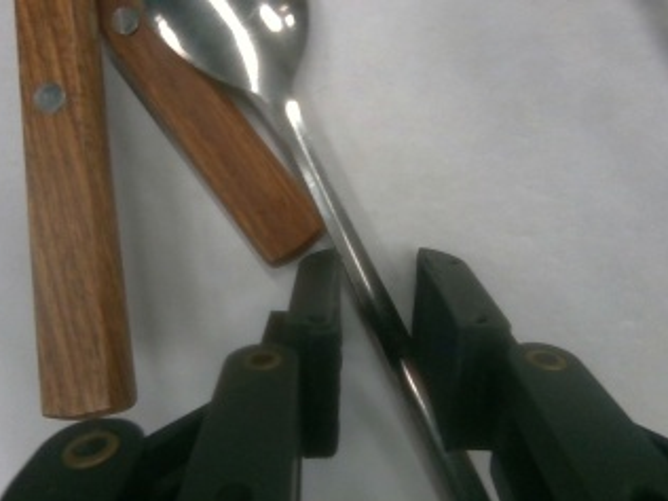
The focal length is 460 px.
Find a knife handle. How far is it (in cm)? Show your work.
Pixel: (87, 383)
Opposite edges: (31, 210), (113, 204)
Size in pixels = √((113 - 31)² + (210 - 204)²) = 82 px
Actual size ≈ 1.5 cm
Distance from the camera = focal length × actual size / size in pixels = 460 × 1.5 / 82 = 8.4 cm
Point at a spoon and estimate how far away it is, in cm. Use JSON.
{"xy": [239, 36], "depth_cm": 10.0}
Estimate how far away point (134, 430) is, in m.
0.061
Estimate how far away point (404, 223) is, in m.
0.111
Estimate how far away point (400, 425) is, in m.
0.114
